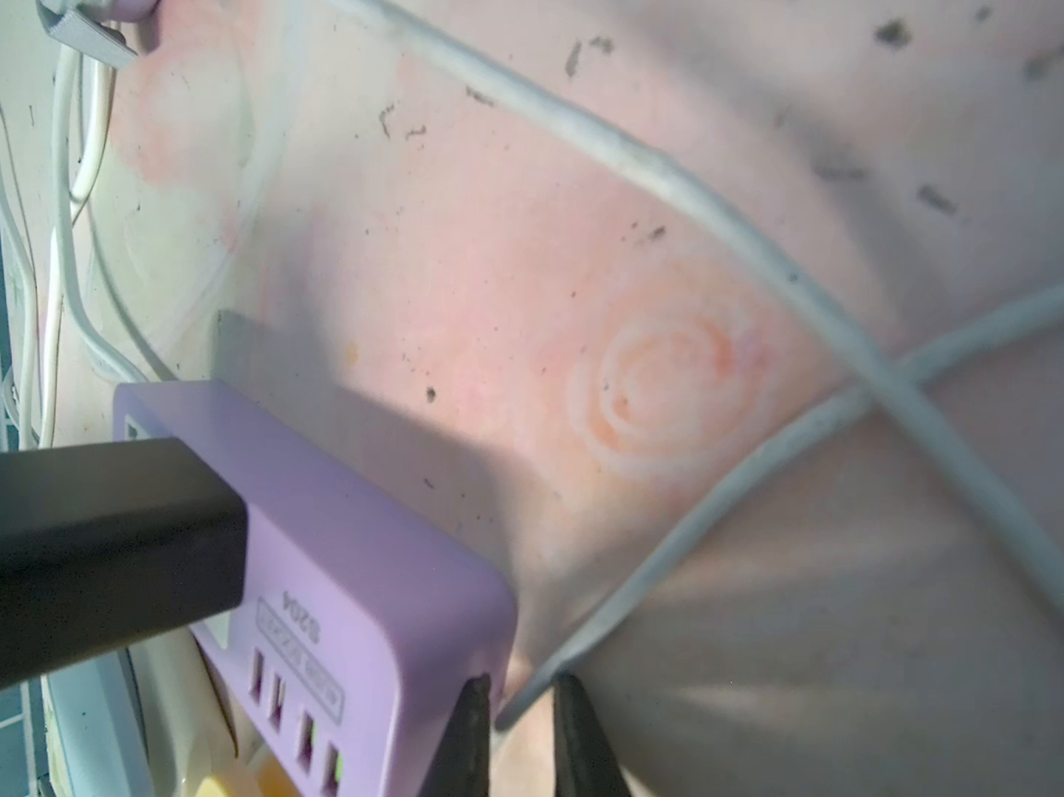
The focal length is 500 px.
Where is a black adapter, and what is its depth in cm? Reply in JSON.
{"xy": [62, 559], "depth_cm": 8.4}
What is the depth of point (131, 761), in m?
0.187
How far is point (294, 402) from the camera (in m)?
0.154
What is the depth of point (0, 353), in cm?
53.4
